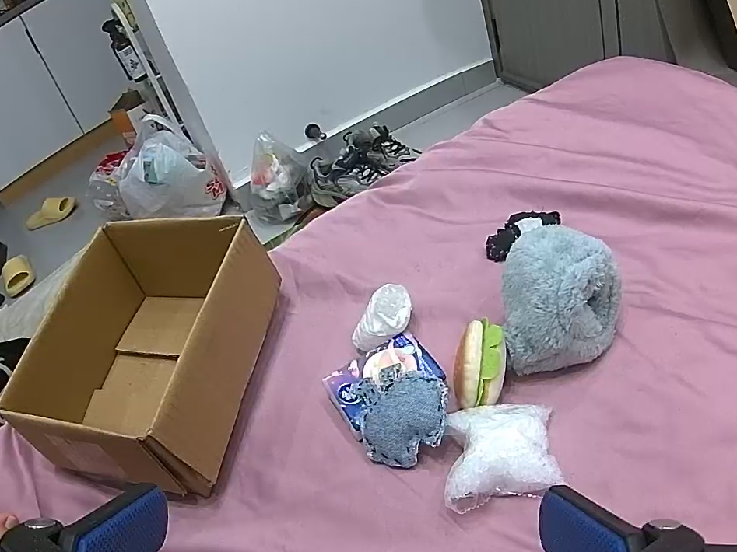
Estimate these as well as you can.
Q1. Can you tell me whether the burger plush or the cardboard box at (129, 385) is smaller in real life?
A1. The burger plush.

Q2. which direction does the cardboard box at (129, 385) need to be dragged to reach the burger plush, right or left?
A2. Right.

